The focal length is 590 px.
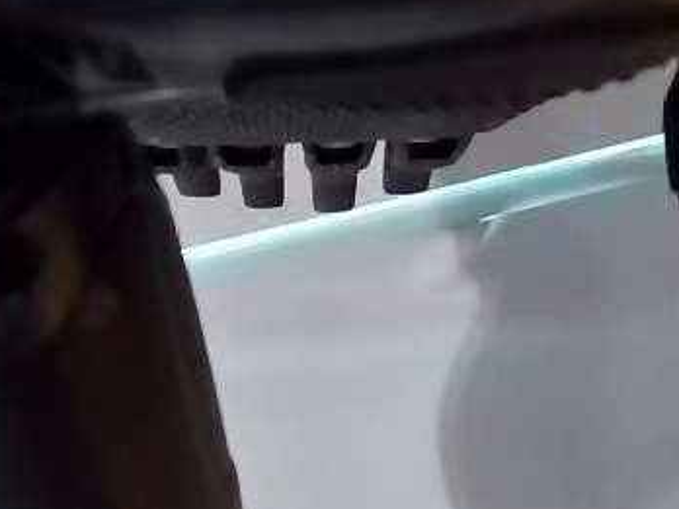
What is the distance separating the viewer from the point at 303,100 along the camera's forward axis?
65mm

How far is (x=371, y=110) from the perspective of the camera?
6.9 centimetres

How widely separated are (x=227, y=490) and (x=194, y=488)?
10 millimetres

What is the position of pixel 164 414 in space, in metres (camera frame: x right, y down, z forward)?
(-0.020, 0.019, 0.067)

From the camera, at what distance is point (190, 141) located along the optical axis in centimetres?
8.0

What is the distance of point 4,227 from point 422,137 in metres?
0.062

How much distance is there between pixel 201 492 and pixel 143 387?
20 mm

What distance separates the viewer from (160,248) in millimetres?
65

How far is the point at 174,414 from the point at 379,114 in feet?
0.141

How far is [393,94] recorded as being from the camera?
0.213 ft

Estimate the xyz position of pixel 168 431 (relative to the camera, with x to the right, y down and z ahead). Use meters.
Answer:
(-0.020, 0.021, 0.068)

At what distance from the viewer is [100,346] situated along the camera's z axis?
0.057 metres

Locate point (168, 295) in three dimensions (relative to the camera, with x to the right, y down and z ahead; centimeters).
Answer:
(-2.0, 0.5, 6.7)

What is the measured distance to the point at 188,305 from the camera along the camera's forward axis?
0.234ft

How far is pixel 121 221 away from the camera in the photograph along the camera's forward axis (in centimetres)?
5.9

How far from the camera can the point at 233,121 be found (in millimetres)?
73
